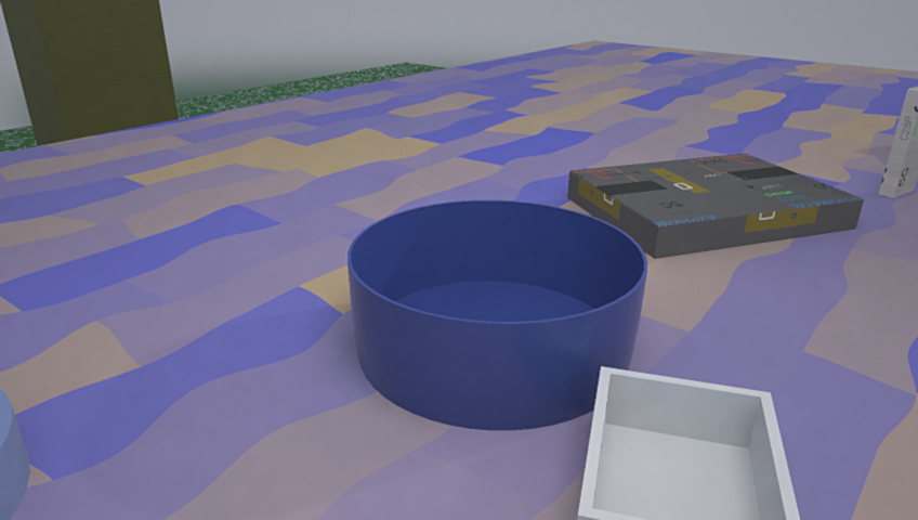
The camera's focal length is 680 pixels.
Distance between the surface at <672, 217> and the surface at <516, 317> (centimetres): 14.0
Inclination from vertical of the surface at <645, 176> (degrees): 90
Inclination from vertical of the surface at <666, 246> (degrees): 0
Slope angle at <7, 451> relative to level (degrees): 89
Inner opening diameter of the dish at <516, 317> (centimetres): 13.0
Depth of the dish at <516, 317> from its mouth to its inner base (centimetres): 4.8
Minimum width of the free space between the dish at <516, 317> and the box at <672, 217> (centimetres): 7.8
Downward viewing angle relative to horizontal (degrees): 25
